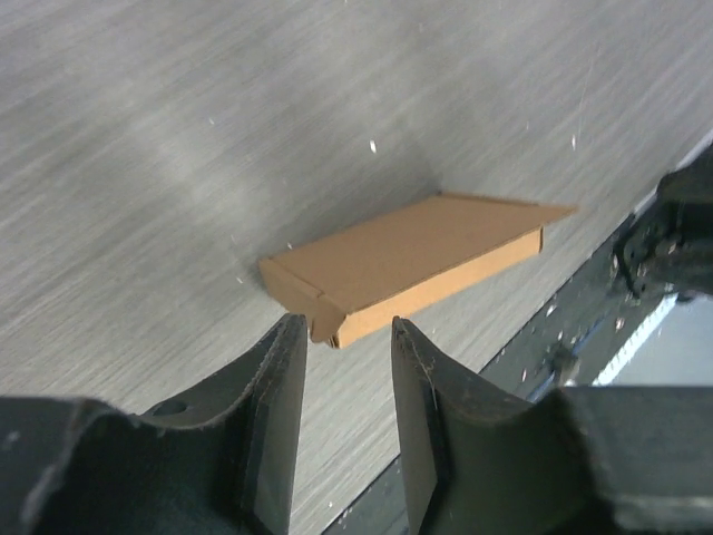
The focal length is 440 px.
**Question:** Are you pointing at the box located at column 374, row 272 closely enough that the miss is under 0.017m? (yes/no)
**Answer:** no

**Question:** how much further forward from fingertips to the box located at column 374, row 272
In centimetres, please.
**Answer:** Counting only the direction the gripper points, the box located at column 374, row 272 is ahead of the jaw tips by 4.3cm.

